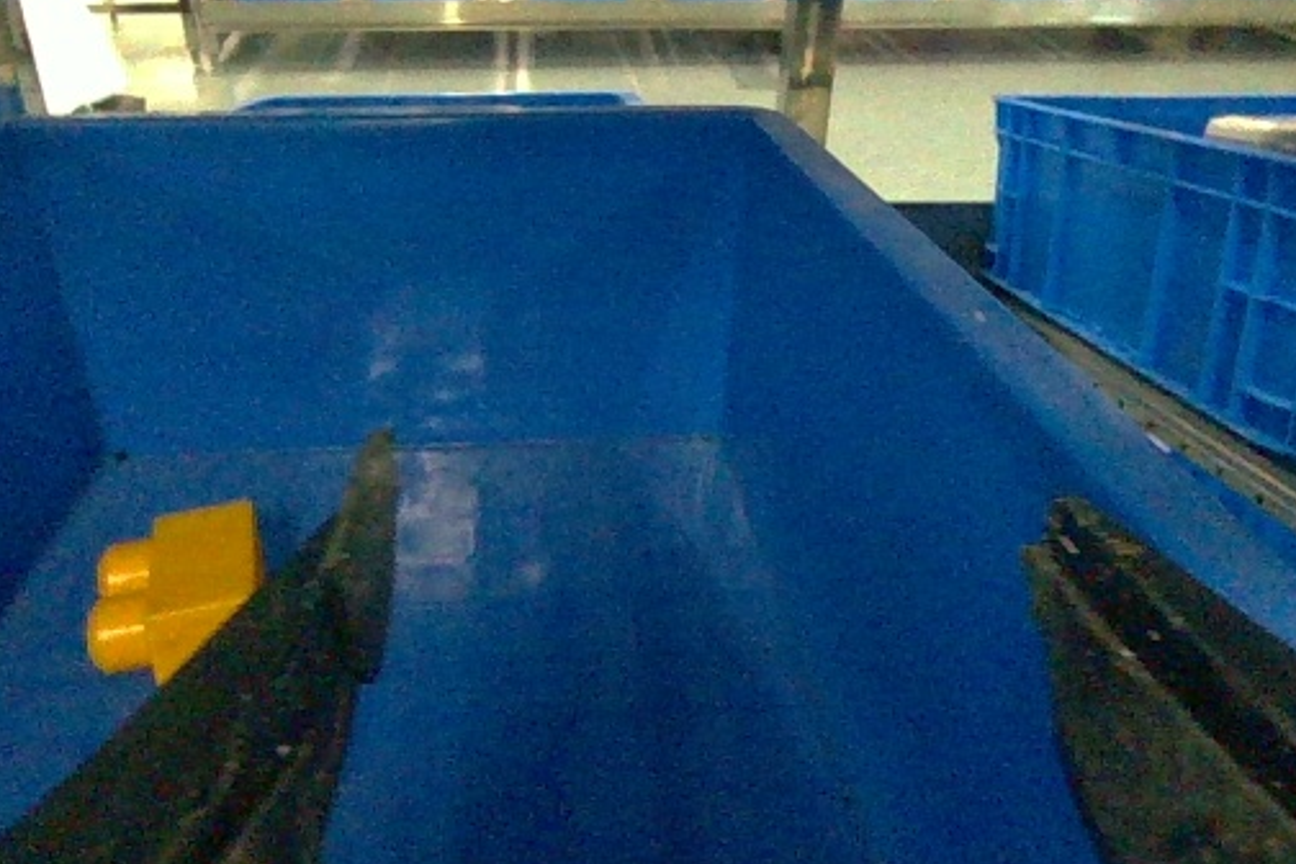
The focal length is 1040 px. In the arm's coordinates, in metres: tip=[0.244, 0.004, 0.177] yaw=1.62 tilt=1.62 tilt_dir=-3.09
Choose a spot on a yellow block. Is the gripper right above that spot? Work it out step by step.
Yellow block: pixel (173, 585)
Spot straight below the gripper: below the picture
Gap right in the picture ≈ -0.162 m
Gap up in the picture ≈ 0.197 m
Picture right, in the arm's axes = (cos(yaw), sin(yaw)) = (cos(1.62), sin(1.62)) = (-0.049, 0.999)
Picture up, in the arm's axes = (-sin(yaw), cos(yaw)) = (-0.999, -0.049)
Move = gap right · picture right + gap up · picture up = -0.162 · (-0.049, 0.999) + 0.197 · (-0.999, -0.049) = (-0.189, -0.171) m
Target = tip + move = (0.244, 0.004) + (-0.189, -0.171) = (0.055, -0.167) m
Distance to move = √((-0.189)² + (-0.171)²) = 0.255 m
Lined up (within 0.02 m)? 0.255 ≥ 0.02, so no
